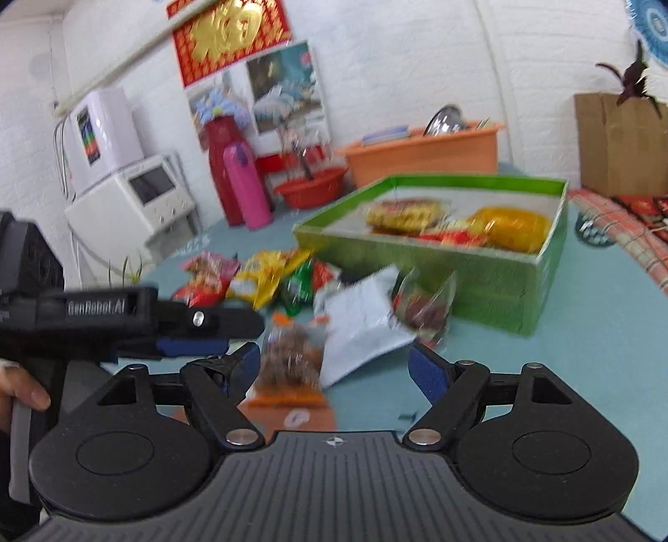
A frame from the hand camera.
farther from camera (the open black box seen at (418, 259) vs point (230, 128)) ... open black box not visible
Euclidean distance point (239, 87) to point (516, 347) ... 32.4 inches
point (418, 291) to point (368, 148) straight line ... 13.2 inches
pixel of the box ... (439, 267)
